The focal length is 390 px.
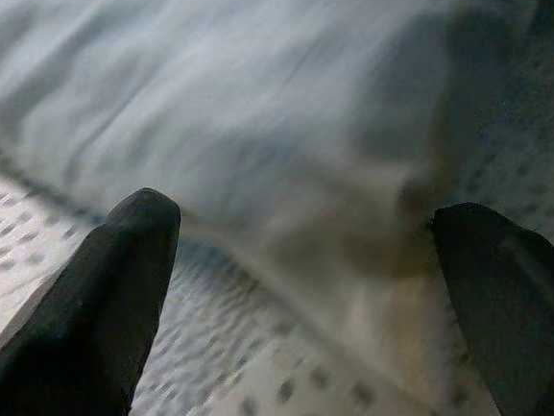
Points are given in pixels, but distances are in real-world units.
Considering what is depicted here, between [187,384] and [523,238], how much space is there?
127mm

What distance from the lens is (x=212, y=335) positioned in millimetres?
164

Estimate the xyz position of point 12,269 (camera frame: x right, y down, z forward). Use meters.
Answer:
(-0.129, 0.030, 0.191)

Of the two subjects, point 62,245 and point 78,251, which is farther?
point 62,245

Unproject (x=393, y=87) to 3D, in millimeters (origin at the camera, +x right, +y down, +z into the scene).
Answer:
(24, -25, 82)

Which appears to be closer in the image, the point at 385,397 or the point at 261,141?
the point at 261,141

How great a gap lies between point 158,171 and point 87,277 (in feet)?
0.16

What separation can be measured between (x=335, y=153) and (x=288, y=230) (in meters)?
0.02

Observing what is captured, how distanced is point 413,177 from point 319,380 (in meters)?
0.09

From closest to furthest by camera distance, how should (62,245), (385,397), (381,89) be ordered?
(381,89) → (385,397) → (62,245)

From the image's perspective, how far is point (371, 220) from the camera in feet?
0.29

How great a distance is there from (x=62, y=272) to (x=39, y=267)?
15.1 cm

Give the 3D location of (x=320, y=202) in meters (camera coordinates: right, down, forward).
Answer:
(0.009, -0.001, 0.086)

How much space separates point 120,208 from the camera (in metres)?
0.08

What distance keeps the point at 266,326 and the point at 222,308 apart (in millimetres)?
22

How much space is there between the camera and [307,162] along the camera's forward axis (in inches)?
3.36

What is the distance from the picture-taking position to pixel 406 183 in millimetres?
87

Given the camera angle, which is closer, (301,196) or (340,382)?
(301,196)

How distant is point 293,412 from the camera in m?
0.14

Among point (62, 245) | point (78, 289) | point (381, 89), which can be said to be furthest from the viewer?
point (62, 245)

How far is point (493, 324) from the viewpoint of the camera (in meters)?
0.08

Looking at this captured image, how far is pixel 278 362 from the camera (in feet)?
0.50

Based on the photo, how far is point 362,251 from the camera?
0.10 metres
